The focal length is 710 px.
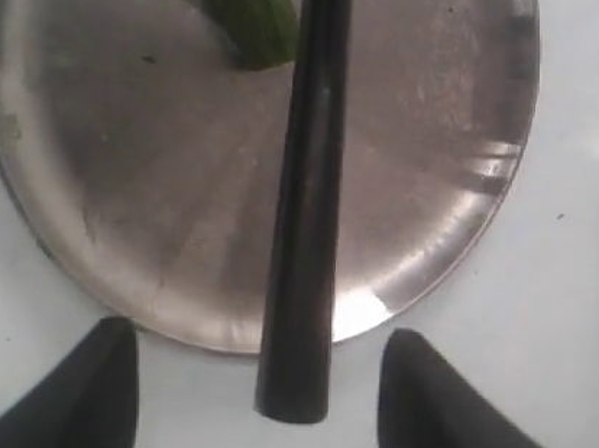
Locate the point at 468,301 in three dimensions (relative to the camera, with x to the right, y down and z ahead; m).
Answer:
(0.090, 0.041, 0.386)

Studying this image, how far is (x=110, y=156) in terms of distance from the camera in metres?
0.305

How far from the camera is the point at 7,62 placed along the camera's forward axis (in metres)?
0.278

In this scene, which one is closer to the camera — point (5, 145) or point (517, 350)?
point (5, 145)

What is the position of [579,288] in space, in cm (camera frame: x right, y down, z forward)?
(15.8, 3.6, 41.3)

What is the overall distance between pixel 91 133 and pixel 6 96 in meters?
0.037

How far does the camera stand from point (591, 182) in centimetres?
40.7

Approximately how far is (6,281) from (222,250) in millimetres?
94

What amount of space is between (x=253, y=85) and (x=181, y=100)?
34 mm

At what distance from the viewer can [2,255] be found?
295 mm

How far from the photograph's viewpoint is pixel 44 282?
0.993ft

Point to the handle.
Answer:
(304, 190)

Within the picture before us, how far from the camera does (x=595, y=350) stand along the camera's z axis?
423mm

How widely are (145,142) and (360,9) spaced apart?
12.0 centimetres

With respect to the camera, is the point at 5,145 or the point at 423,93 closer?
the point at 5,145

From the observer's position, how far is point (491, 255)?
38.8 centimetres

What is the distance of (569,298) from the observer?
0.412 m
